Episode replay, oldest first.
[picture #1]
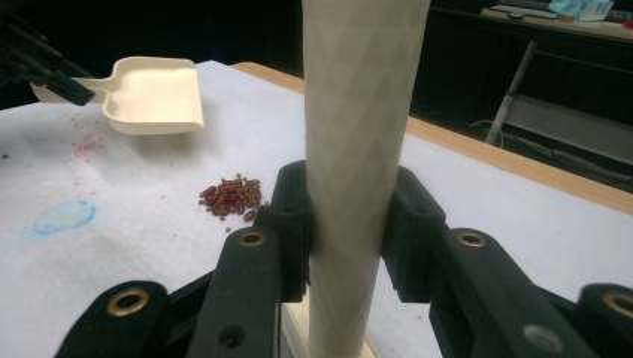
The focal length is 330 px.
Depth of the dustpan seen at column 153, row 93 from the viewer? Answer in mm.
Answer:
roughly 434 mm
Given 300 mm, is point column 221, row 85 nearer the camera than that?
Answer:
no
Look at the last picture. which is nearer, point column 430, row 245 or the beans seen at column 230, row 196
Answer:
point column 430, row 245
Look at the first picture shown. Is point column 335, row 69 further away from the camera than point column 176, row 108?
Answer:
no
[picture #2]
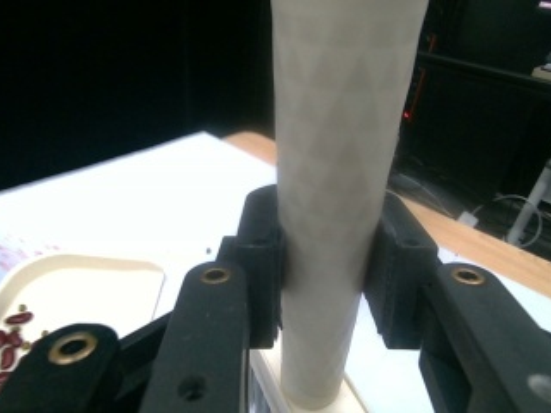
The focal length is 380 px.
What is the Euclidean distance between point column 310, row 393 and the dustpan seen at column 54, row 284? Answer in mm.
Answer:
roughly 261 mm
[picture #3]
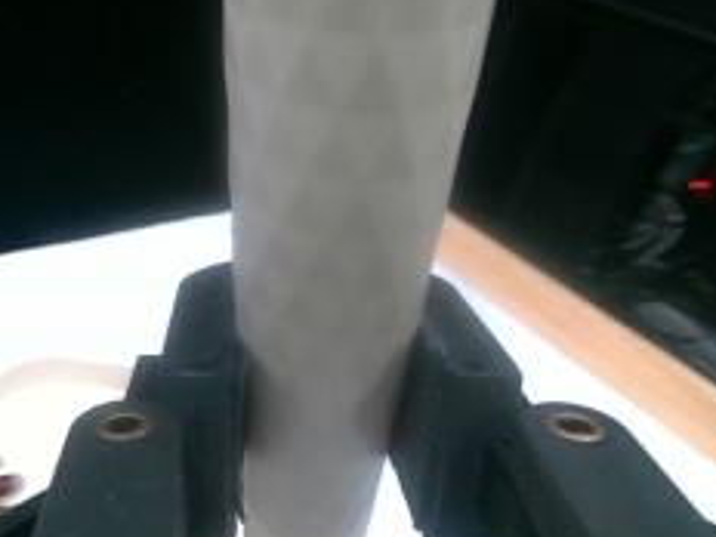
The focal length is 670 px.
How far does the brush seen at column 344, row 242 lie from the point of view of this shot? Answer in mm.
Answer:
roughly 71 mm
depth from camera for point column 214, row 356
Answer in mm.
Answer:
roughly 77 mm
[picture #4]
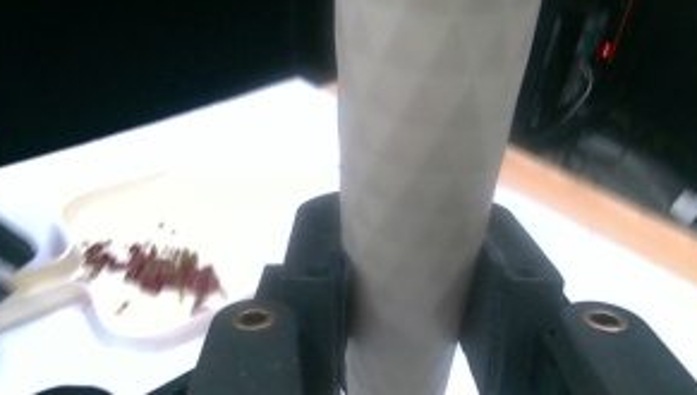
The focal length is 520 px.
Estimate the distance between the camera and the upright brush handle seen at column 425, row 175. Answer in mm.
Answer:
roughly 70 mm
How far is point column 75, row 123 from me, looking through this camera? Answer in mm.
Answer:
roughly 1095 mm
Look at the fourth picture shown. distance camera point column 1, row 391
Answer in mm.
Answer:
roughly 289 mm
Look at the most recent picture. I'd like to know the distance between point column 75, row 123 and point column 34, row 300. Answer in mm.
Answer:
roughly 861 mm
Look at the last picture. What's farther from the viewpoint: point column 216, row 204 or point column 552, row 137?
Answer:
point column 552, row 137
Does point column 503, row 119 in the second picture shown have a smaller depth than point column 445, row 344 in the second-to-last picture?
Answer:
no
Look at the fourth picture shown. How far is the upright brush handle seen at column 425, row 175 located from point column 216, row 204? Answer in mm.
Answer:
roughly 389 mm
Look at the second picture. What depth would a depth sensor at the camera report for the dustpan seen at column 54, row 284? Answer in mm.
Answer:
roughly 304 mm
